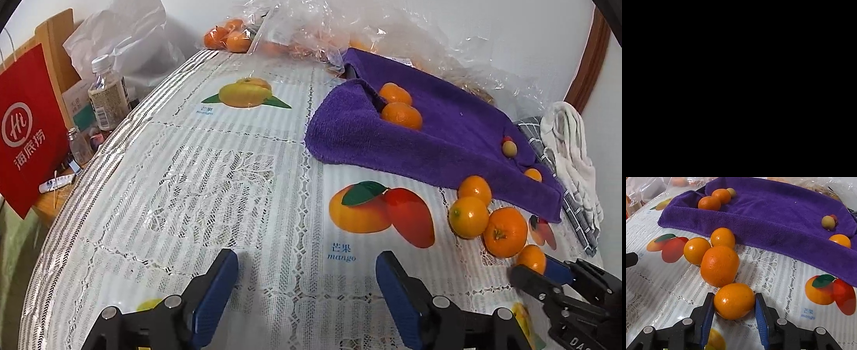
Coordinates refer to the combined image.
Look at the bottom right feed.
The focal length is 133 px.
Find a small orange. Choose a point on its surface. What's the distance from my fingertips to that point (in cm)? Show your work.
Where the fingertips would meet: at (735, 299), depth ≈ 12.9 cm
Small orange: at (734, 301), depth ≈ 10.4 cm
Forward = object depth − fingertip depth = 10.4 − 12.9 = -2.5 cm
Right of the fingertips ≈ -0.1 cm
Down from the fingertips ≈ -0.6 cm
Total distance = √(forward² + right² + down²) = √((-2.5)² + (-0.1)² + (-0.6)²) = 2.6 cm
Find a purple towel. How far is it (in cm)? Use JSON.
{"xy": [775, 218], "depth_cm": 21.6}
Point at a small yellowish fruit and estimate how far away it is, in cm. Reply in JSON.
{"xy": [828, 222], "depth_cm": 18.5}
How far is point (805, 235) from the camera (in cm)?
13.8
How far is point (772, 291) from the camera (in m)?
0.14
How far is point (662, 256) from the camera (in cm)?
17.3
